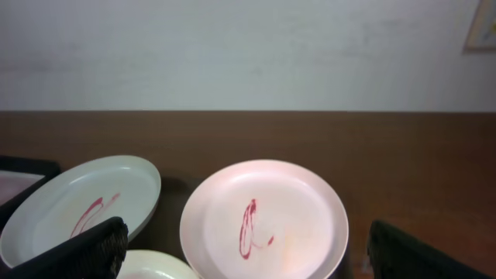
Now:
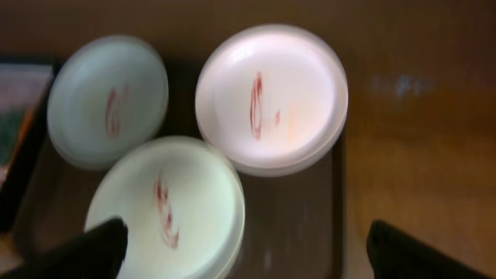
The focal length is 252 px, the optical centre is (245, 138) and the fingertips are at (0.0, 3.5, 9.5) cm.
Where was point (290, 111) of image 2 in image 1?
[286, 237]
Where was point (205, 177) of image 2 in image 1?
out of view
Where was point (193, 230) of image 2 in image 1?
out of view
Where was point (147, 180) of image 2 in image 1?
out of view
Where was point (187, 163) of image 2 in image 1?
out of view
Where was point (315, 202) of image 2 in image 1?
out of view
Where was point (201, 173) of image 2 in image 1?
out of view
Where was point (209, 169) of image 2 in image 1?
out of view
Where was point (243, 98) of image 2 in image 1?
[234, 222]
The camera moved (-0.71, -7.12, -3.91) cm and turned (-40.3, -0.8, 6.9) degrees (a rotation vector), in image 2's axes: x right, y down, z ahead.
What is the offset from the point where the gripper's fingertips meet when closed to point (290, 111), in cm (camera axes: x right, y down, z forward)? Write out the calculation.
Match in image 1: (286, 237)
Lens distortion: small
Corrected for the turn = (286, 237) rotated by (40.3, 0.8, -6.9) degrees = (290, 46)
Shift in y = 46 - 111 = -65 px
Pixels from centre = 46 - 138 = -92 px
Depth = (focal length * move down - pixels from centre * move ahead) / shift = (252 * (-7.12) - (-92) * (-3.91)) / (-65) = (-1794.24 - 359.72) / (-65) = -2153.96 / (-65) = 33.1 cm
Right of the camera = (x - centre x) * depth / focal length = (290 - 245) * 33.1 / 252 = 5.9 cm
Down from the camera = (y - centre y) * depth / focal length = (111 - 138) * 33.1 / 252 = -3.5 cm
Offset = (right, down, depth) - fingertips = (5.9, -3.5, 33.1) - (0.0, 3.5, 9.5) = (5.9, -7.0, 23.6) cm
Between the fingers? no
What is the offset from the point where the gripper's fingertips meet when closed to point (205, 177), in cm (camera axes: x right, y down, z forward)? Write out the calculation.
Match in image 1: out of view, so can't triangulate
Depth by eye ≈ 31.6 cm
Right of the camera = (x - centre x) * depth / focal length = (205 - 245) * 31.6 / 252 = -5.0 cm
Down from the camera = (y - centre y) * depth / focal length = (177 - 138) * 31.6 / 252 = 4.9 cm
Offset = (right, down, depth) - fingertips = (-5.0, 4.9, 31.6) - (0.0, 3.5, 9.5) = (-5.0, 1.4, 22.1) cm
Between the fingers? no
